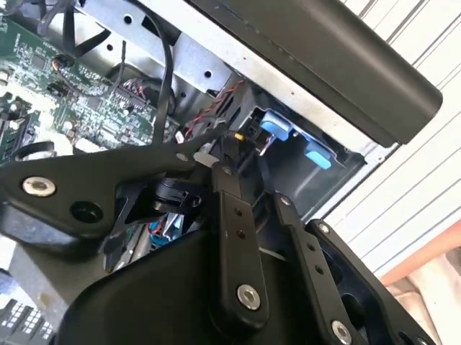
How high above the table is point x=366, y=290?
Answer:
241 millimetres.
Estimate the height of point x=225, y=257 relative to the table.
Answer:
249 millimetres.
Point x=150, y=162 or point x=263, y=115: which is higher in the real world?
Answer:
Point x=150, y=162.
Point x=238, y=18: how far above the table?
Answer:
164 millimetres.
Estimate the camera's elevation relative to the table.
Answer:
301 millimetres.
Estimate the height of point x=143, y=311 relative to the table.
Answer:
263 millimetres.
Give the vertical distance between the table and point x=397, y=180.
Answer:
0 millimetres.
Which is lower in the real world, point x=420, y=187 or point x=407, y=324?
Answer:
Point x=420, y=187.
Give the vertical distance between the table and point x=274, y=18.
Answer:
165 millimetres.
